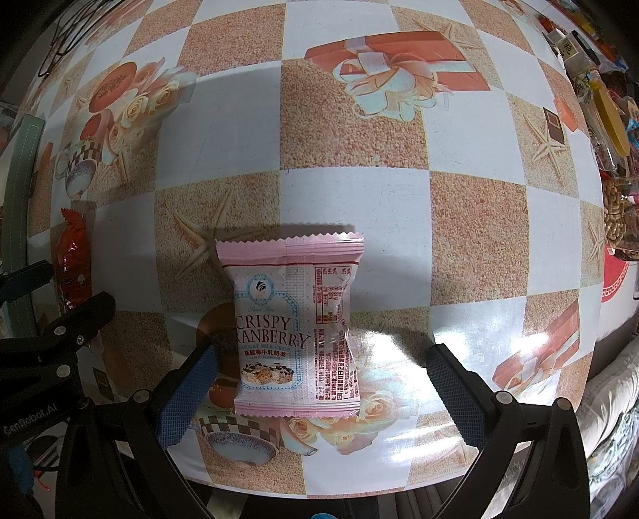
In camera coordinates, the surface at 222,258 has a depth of 0.121 m.
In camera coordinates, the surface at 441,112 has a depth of 0.128 m.
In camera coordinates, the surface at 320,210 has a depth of 0.139 m.
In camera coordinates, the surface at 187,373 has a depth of 0.091 m.
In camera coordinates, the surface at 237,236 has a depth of 0.141 m.
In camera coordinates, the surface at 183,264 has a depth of 0.144 m.
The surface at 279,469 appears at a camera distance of 0.163 m.
